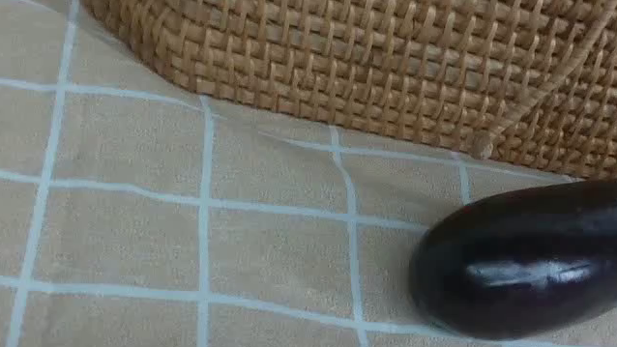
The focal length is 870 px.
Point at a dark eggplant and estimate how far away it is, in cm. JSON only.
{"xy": [543, 255], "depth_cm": 25.8}
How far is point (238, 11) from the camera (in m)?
0.278
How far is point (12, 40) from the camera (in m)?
0.316
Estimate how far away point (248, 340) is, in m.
0.254
